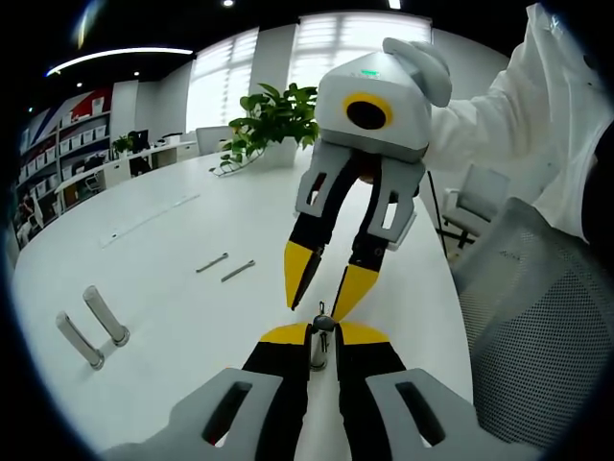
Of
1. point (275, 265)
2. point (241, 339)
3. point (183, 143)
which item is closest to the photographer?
point (241, 339)

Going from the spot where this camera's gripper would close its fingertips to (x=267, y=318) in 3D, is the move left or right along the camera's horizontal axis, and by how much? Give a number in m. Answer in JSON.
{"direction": "left", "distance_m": 0.055}

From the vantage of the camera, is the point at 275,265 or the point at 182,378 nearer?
the point at 182,378

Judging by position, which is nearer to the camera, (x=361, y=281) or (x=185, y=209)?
(x=361, y=281)

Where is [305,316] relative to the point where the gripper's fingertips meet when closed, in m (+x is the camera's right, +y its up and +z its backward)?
(-0.018, -0.023, -0.077)

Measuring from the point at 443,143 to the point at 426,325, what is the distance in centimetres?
19.4

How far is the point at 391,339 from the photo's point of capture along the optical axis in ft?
0.57

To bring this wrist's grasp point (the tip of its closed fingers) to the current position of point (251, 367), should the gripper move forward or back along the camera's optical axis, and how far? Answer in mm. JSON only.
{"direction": "back", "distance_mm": 53}

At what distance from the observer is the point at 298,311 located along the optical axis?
0.645 feet

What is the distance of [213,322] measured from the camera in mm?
167

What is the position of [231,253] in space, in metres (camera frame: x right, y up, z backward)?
(-0.124, -0.026, -0.267)

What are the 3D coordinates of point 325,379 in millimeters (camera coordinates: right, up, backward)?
(5, -117, -134)

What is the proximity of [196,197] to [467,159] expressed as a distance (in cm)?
54.9

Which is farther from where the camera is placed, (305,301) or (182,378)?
(305,301)

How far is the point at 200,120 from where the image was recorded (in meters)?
2.90

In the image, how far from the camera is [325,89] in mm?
91

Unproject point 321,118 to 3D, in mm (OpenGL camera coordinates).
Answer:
(1, 73, -114)

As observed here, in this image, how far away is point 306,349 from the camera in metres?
0.08

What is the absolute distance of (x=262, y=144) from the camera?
65.2 cm

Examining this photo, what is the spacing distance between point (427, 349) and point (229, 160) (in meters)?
0.71

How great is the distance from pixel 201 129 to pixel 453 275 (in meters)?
1.75

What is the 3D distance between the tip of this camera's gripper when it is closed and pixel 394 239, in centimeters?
7.2

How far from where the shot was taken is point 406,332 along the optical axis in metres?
0.18

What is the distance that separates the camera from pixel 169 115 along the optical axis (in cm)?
308.7

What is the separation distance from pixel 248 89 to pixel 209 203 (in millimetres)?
2897

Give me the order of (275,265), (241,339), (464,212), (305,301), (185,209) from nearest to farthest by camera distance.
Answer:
(241,339)
(305,301)
(275,265)
(185,209)
(464,212)

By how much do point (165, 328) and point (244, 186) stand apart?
453 millimetres
